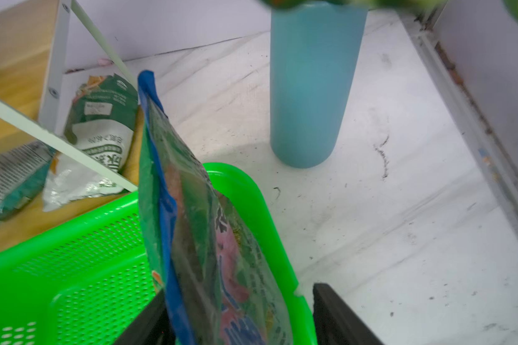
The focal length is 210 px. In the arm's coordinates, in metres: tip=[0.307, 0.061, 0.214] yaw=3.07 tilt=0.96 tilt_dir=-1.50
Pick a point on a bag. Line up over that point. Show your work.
Bag: pixel (102, 116)
Where the gripper would land: (273, 295)
Offset right in the image ≈ -0.245 m
Offset up in the image ≈ 0.227 m
Image right, in the arm's axes = (cos(yaw), sin(yaw)) = (cos(3.07), sin(3.07)) = (-0.997, 0.072)
Image up, in the arm's axes = (-sin(yaw), cos(yaw)) = (-0.072, -0.997)
Move = offset right × image right + offset up × image up = -0.245 × (-0.997, 0.072) + 0.227 × (-0.072, -0.997) = (0.228, -0.244) m
Target = tip + move = (0.307, 0.061) + (0.228, -0.244) = (0.535, -0.183) m
Distance to move = √(0.228² + (-0.244)²) = 0.334 m
Lined up before the move (within 0.02 m)? 0.334 ≥ 0.02, so no
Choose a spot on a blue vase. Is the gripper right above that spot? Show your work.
Blue vase: pixel (318, 31)
Where the gripper would land: (273, 295)
Offset right in the image ≈ 0.055 m
Offset up in the image ≈ 0.159 m
Image right, in the arm's axes = (cos(yaw), sin(yaw)) = (cos(3.07), sin(3.07)) = (-0.997, 0.072)
Image up, in the arm's axes = (-sin(yaw), cos(yaw)) = (-0.072, -0.997)
Move = offset right × image right + offset up × image up = 0.055 × (-0.997, 0.072) + 0.159 × (-0.072, -0.997) = (-0.066, -0.155) m
Target = tip + move = (0.307, 0.061) + (-0.066, -0.155) = (0.241, -0.094) m
Distance to move = √((-0.066)² + (-0.155)²) = 0.168 m
Lined up (within 0.02 m)? 0.168 ≥ 0.02, so no
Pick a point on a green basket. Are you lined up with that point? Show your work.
Green basket: pixel (50, 301)
Where the gripper would land: (273, 295)
Offset right in the image ≈ -0.318 m
Offset up in the image ≈ -0.011 m
Image right, in the arm's axes = (cos(yaw), sin(yaw)) = (cos(3.07), sin(3.07)) = (-0.997, 0.072)
Image up, in the arm's axes = (-sin(yaw), cos(yaw)) = (-0.072, -0.997)
Move = offset right × image right + offset up × image up = -0.318 × (-0.997, 0.072) + (-0.011) × (-0.072, -0.997) = (0.318, -0.012) m
Target = tip + move = (0.307, 0.061) + (0.318, -0.012) = (0.625, 0.049) m
Distance to move = √(0.318² + (-0.012)²) = 0.318 m
Lined up (within 0.02 m)? 0.318 ≥ 0.02, so no
